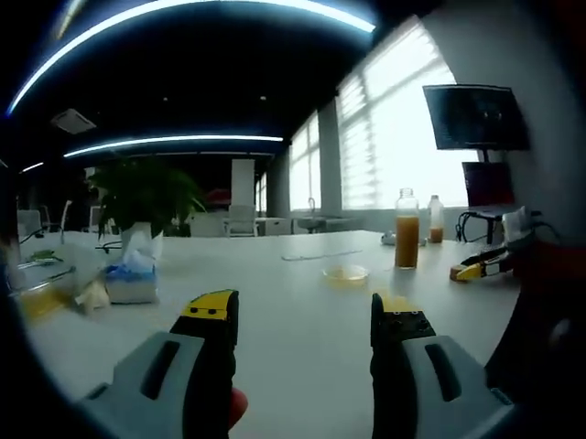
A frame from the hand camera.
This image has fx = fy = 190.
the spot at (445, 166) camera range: 4 feet
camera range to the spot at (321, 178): 10 feet
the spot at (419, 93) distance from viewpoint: 4 feet
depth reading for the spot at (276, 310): 1 foot
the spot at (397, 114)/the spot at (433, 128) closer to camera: The spot at (433, 128)
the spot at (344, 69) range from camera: 7 feet
